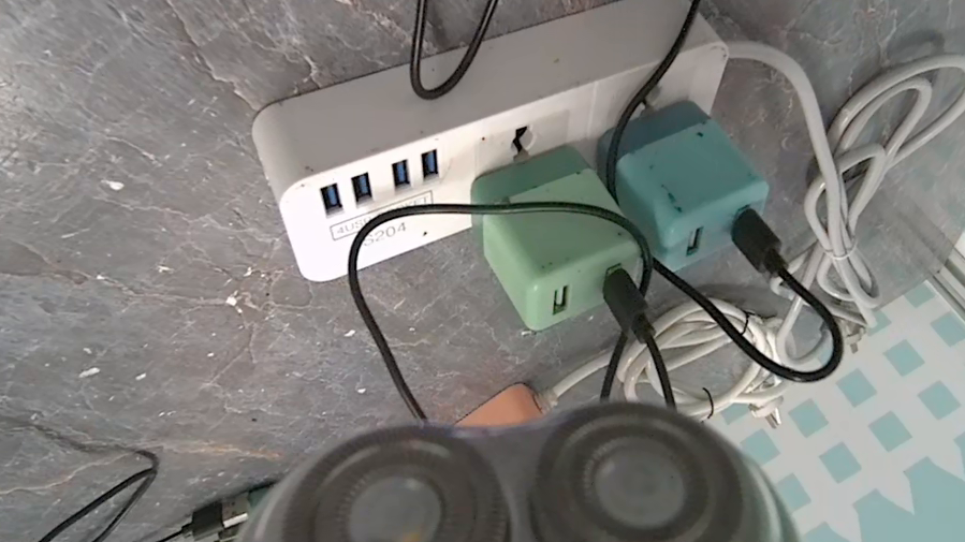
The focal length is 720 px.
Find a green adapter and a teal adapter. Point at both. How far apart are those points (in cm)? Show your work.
Green adapter: at (552, 255), depth ≈ 21.6 cm
Teal adapter: at (688, 184), depth ≈ 23.2 cm
Gap across the image ≈ 4.9 cm
Depth gap = 23.2 - 21.6 = 1.6 cm
Straight-line distance = √(gap across the image² + depth gap²) = √(4.9² + 1.6²) = 5.2 cm
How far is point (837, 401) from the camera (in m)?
0.773
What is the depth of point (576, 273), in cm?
21.7
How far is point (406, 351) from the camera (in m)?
0.355
